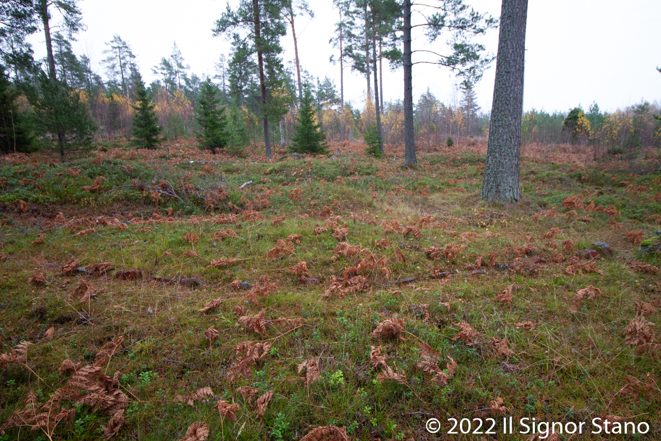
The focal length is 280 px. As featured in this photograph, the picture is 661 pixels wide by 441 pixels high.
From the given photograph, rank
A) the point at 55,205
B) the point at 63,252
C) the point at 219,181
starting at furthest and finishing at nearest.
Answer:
1. the point at 219,181
2. the point at 55,205
3. the point at 63,252

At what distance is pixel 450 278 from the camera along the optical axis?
11.9ft

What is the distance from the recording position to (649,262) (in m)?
3.81

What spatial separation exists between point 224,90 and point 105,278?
42817mm

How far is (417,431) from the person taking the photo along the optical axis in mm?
1805

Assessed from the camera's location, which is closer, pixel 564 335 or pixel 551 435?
pixel 551 435

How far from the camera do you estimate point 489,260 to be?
3.97 meters

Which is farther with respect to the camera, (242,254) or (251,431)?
(242,254)

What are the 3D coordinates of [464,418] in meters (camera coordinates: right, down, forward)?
(0.90, 1.33, 1.89)

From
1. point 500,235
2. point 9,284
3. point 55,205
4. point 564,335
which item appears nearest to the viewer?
point 564,335

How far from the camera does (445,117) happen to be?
1227 inches

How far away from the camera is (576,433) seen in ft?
5.85

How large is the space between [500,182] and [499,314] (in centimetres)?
545

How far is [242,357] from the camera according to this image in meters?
2.33

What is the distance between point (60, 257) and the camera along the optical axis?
13.2 ft

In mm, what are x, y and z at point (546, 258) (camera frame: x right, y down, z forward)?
(3176, 564, 4145)

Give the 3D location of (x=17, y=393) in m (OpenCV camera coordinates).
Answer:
(-2.23, 1.23, 2.00)

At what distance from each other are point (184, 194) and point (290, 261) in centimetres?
457

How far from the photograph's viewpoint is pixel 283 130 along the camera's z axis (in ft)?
85.9

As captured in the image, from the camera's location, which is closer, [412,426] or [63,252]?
[412,426]

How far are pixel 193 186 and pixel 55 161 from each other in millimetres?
7105

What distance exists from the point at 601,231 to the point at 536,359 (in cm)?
459

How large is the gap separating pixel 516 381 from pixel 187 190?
7482mm
